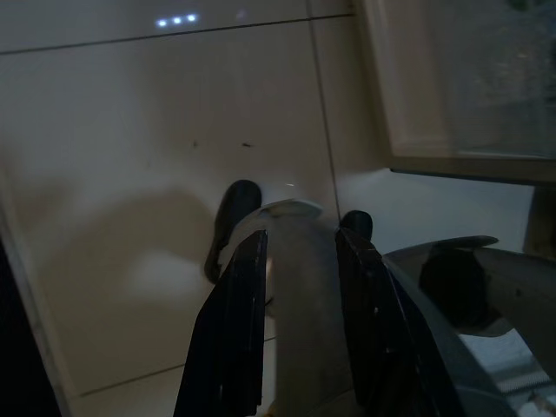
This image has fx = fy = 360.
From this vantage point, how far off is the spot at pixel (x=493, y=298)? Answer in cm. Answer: 32.5 centimeters
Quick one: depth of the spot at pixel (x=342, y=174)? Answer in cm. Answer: 65.7 centimeters
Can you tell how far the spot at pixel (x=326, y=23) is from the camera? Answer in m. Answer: 0.621 meters
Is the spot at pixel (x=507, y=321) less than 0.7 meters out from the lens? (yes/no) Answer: yes
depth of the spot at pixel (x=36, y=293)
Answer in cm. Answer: 56.0 centimeters
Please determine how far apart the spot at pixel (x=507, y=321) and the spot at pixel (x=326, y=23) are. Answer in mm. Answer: 538 millimeters
